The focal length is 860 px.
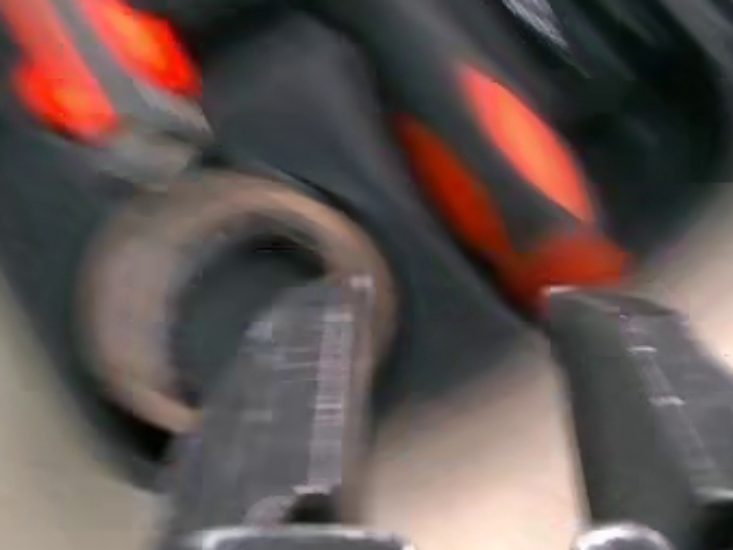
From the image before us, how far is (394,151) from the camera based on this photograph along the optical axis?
0.547 feet

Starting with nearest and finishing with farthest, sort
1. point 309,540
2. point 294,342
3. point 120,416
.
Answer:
point 309,540 → point 294,342 → point 120,416

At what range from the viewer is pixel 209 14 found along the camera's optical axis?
0.19m

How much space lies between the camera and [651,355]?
0.08 m

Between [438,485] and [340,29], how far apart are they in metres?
0.09

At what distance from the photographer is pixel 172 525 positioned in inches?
2.69

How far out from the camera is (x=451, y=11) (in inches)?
6.92

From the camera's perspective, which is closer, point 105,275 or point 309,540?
point 309,540

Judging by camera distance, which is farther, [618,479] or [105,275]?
[105,275]

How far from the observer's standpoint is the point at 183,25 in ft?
0.62

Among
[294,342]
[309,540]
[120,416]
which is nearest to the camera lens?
[309,540]

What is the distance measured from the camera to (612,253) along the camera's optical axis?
15.6 cm

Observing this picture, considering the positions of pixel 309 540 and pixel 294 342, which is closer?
pixel 309 540

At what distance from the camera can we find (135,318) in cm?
15.6

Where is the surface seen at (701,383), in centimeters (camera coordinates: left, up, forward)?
(-3.1, -1.0, 7.8)

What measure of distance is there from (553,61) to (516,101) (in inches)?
0.80

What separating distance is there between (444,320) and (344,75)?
5.5cm

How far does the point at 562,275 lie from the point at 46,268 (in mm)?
94

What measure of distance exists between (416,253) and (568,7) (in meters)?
0.07

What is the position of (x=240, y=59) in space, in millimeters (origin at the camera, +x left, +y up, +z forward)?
(26, 44, 179)

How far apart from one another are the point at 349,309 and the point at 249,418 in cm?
2.5

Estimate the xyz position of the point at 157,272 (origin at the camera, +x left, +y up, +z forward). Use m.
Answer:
(0.038, 0.000, 0.158)

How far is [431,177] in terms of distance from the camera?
161mm
